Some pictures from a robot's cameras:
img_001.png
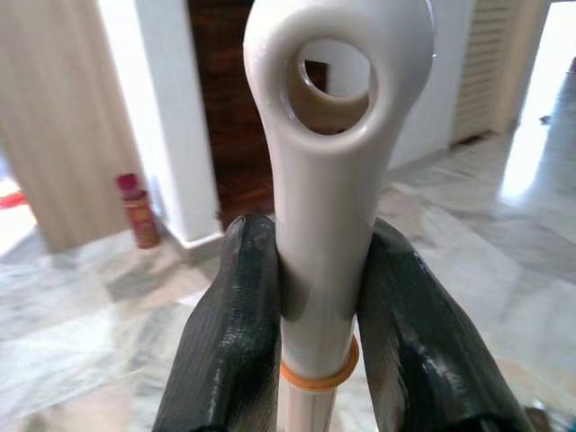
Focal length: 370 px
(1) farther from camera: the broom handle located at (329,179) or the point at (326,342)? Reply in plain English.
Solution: Of the broom handle located at (329,179) and the point at (326,342), the camera is farther from the point at (326,342).
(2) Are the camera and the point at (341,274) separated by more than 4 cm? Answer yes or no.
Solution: Yes.
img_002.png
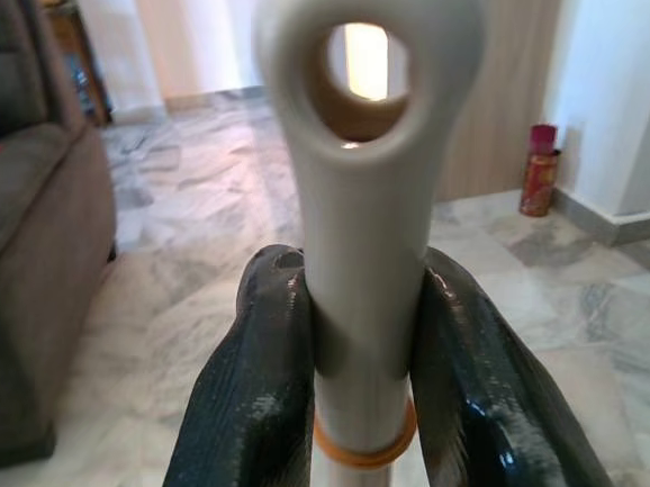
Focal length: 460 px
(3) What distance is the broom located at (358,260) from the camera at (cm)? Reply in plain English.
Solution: By my estimate, the broom located at (358,260) is 6.9 cm from the camera.
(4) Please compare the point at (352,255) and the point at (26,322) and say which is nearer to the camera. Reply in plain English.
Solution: Between the point at (352,255) and the point at (26,322), the lens is nearest to the point at (352,255).
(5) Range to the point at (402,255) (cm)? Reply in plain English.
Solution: The point at (402,255) lies at roughly 7.1 cm from the camera.
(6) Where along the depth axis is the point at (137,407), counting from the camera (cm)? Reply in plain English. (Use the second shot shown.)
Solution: The distance from the camera to the point at (137,407) comes out to 105.3 cm.
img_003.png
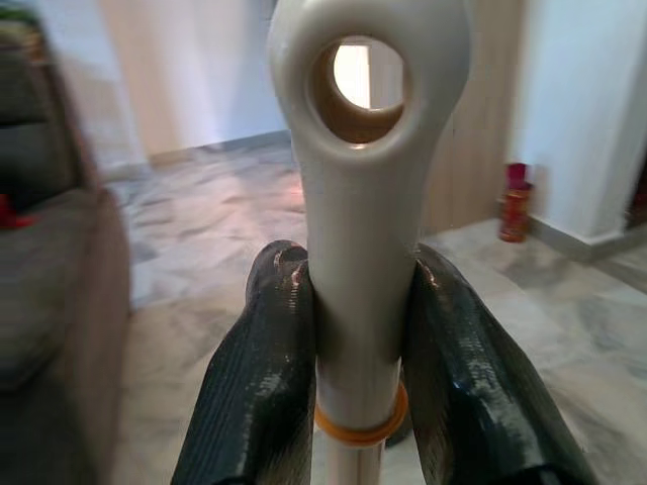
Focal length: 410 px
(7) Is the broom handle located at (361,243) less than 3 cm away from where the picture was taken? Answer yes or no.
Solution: No.
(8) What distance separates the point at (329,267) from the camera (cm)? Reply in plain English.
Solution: The point at (329,267) is at a depth of 7.4 cm.
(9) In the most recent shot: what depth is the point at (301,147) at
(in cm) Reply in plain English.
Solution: Measured from the camera, the point at (301,147) is 6.4 cm away.
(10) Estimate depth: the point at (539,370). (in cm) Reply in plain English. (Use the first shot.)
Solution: The point at (539,370) appears at a camera distance of 95.0 cm.
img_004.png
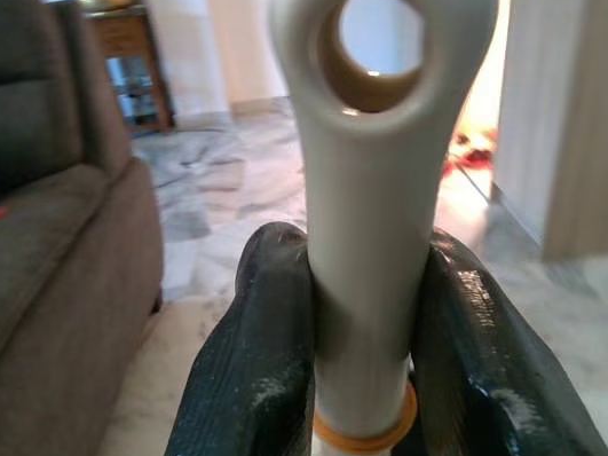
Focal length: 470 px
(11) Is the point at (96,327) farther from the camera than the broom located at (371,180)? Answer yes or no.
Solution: Yes.
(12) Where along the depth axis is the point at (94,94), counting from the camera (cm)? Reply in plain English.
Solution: From the viewpoint of this photo, the point at (94,94) is 100.6 cm away.
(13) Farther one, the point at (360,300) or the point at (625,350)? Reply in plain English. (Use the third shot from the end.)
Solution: Comparing how far the point at (360,300) and the point at (625,350) are from the camera, the farther is the point at (625,350).
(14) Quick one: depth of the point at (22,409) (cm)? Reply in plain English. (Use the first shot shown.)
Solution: The point at (22,409) sits 93.1 cm from the camera.
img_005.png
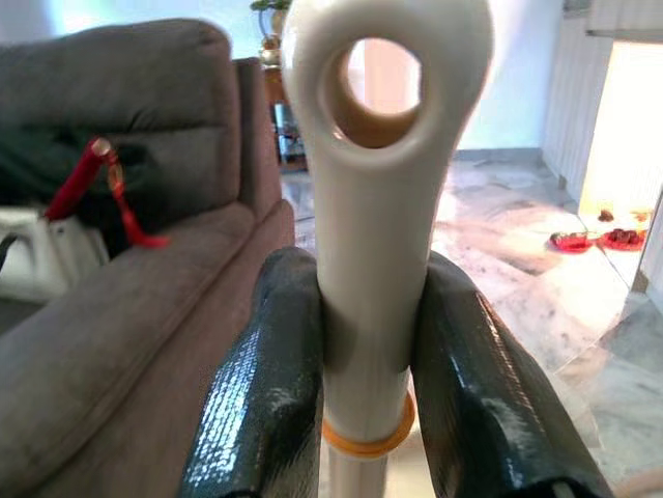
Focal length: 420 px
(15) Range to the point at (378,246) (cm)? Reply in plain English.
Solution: The image puts the point at (378,246) at a depth of 6.8 cm.
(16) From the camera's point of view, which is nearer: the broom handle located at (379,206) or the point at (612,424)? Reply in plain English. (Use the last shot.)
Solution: Comparing the broom handle located at (379,206) and the point at (612,424), the smaller distance from the camera belongs to the broom handle located at (379,206).
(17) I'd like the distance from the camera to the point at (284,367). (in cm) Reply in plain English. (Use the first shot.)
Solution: Relative to the camera, the point at (284,367) sits at a depth of 10.5 cm.
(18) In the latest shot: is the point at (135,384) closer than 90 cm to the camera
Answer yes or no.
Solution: Yes.
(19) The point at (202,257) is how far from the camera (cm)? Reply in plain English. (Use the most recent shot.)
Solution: The depth of the point at (202,257) is 81.9 cm.
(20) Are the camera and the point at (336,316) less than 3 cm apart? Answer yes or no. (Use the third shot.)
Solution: No.
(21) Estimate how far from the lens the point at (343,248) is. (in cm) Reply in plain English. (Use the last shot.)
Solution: From where the picture was taken, the point at (343,248) is about 7.0 cm away.
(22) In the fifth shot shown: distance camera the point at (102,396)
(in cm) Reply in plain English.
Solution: The point at (102,396) appears at a camera distance of 53.9 cm.
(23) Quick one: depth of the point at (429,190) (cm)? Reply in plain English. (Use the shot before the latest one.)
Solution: Along the camera's viewing axis, the point at (429,190) is 6.9 cm out.
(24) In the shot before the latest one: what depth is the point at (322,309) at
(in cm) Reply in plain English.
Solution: Measured from the camera, the point at (322,309) is 8.2 cm away.
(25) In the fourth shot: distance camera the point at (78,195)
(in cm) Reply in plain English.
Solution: In camera coordinates, the point at (78,195) has a depth of 88.6 cm.
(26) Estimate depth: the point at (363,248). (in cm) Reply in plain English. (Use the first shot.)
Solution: The point at (363,248) sits 7.6 cm from the camera.
